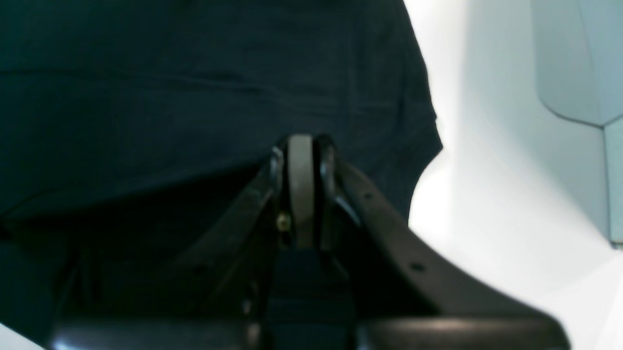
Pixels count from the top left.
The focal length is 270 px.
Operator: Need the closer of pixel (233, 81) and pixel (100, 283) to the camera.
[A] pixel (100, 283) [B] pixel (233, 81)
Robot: A
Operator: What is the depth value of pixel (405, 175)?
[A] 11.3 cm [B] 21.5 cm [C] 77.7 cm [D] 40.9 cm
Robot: B
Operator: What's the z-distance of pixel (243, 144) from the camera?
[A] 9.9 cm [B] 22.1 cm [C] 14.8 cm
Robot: B
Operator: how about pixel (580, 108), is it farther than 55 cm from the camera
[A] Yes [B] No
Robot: B
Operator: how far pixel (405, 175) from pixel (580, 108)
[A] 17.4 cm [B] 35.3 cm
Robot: A
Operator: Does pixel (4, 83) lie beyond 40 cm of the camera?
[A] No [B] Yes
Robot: A
